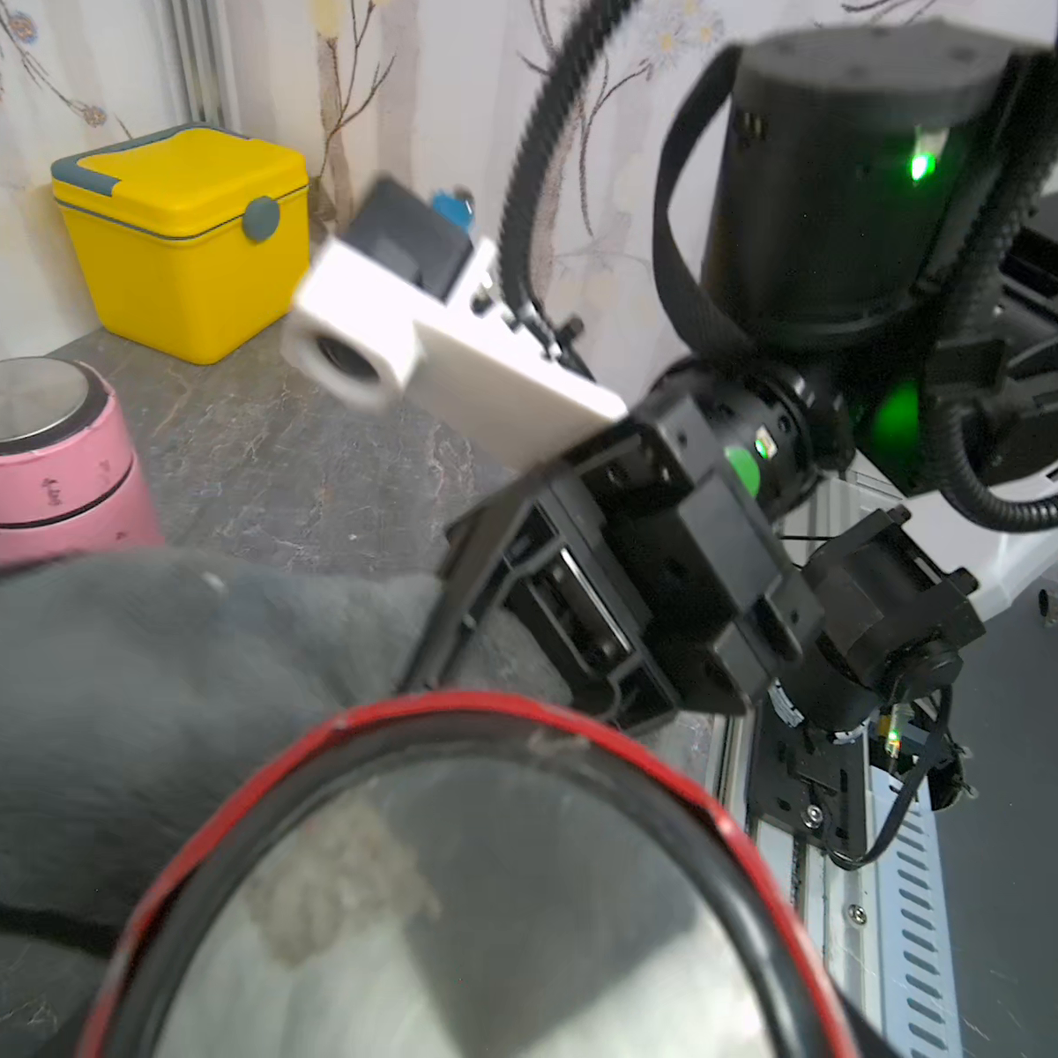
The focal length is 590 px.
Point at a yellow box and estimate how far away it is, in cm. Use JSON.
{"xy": [182, 204], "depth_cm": 53.2}
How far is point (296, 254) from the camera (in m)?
0.695
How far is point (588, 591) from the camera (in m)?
0.141
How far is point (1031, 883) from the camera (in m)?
0.374
